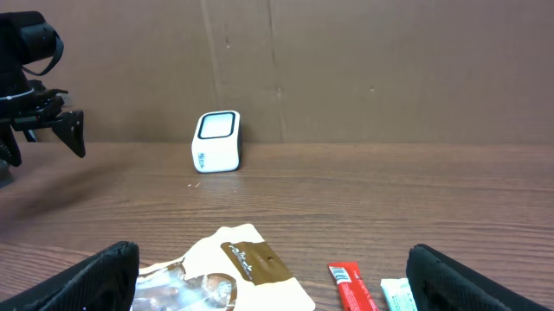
Question: Do I correct left or right to get aligned with the white barcode label?
Answer: Right.

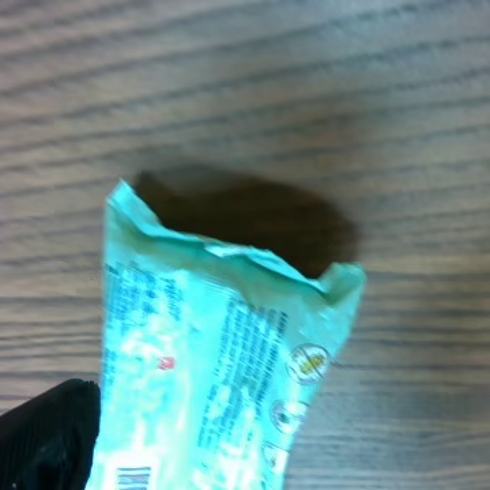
Question: Do I correct left or right to get aligned with the packet?
Answer: Left.

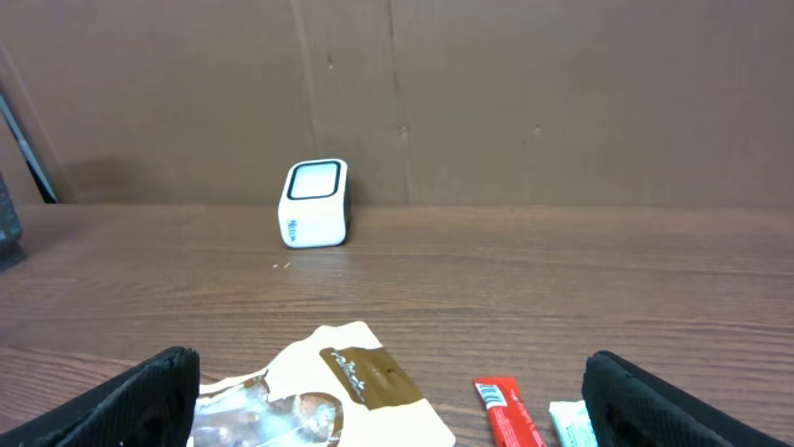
Question: Do I correct left or right to get aligned with the white barcode label?
Answer: Right.

